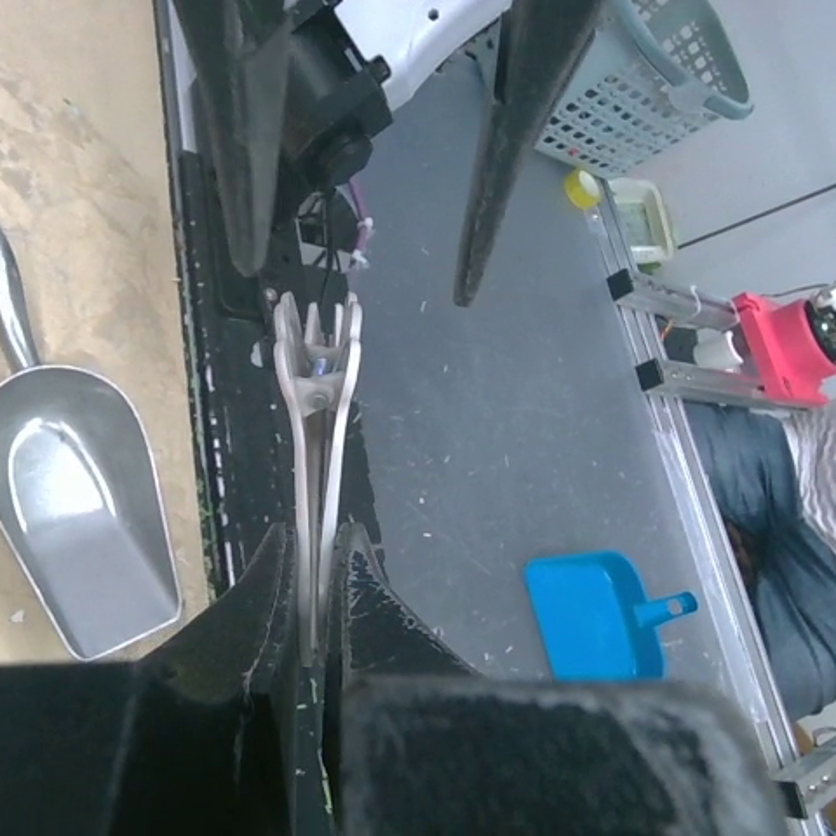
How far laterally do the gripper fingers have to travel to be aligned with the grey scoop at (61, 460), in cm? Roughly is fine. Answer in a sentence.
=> The lateral shift required before the jaws line up with the grey scoop at (61, 460) is 15cm to the left.
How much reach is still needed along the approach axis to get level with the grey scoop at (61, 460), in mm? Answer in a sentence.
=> The forward offset of the grey scoop at (61, 460) from the gripper's fingertips along the approach axis is 142mm.
